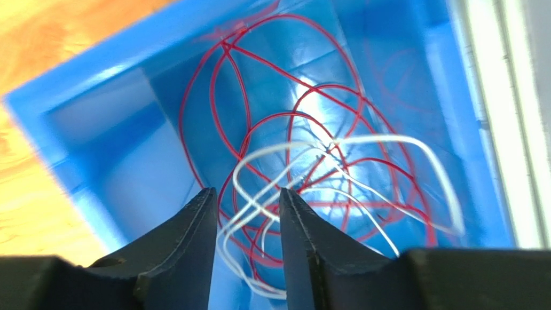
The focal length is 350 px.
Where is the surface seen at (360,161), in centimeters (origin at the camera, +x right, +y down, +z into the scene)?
(5.8, 0.4, 24.2)

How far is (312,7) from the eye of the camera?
0.210 metres

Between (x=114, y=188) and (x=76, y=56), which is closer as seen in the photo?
(x=76, y=56)

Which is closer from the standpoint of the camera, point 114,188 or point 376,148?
point 114,188

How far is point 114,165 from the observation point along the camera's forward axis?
0.148 metres

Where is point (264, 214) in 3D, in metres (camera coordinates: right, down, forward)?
(-0.009, 0.044, 0.254)

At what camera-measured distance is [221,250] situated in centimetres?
25.6

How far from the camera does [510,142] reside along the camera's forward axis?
279 millimetres

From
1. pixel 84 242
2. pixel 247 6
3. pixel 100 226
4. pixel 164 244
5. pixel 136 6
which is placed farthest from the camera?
pixel 84 242

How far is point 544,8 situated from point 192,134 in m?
0.249

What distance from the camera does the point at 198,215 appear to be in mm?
105

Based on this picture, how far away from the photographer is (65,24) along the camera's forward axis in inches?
8.20

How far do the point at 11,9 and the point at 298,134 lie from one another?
0.201 m

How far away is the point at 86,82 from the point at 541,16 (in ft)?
0.939

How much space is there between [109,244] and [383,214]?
0.626ft

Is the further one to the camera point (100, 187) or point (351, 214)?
point (351, 214)

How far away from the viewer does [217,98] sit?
0.225 metres

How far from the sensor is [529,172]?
0.975 feet

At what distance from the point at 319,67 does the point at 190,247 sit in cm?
16.5

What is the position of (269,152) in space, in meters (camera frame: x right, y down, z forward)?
(-0.005, -0.001, 0.238)

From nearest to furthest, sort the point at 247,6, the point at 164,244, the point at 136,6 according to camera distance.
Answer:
the point at 164,244
the point at 247,6
the point at 136,6

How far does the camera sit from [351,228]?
26.0cm
